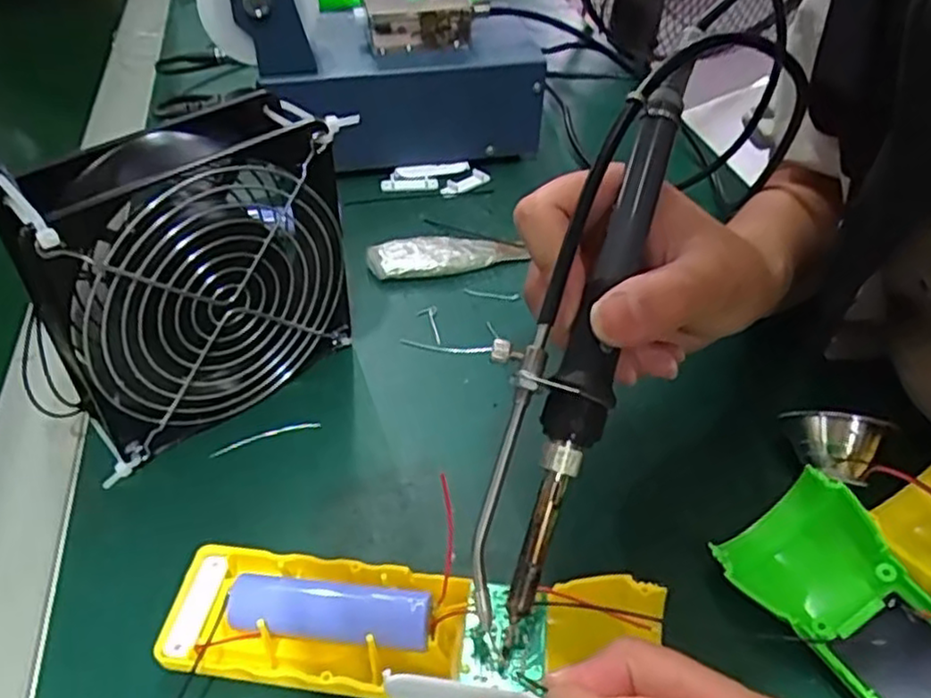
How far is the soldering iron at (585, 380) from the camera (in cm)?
22.7
